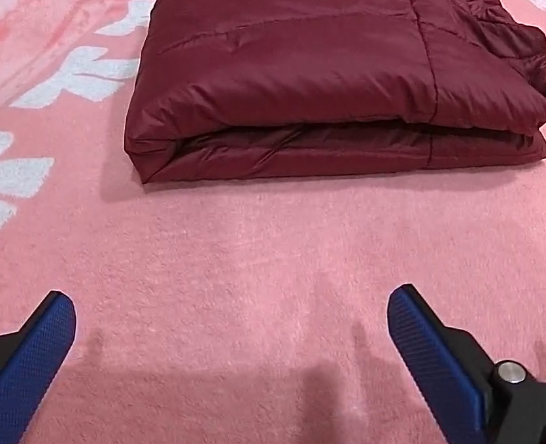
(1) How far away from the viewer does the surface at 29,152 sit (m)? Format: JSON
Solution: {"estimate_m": 0.224}
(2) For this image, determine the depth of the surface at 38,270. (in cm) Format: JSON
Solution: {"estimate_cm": 16.2}
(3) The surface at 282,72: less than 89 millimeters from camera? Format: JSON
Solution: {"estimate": false}
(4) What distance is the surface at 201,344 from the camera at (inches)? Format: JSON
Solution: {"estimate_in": 5.7}
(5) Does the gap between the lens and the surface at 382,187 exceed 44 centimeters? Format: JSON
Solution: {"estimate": false}
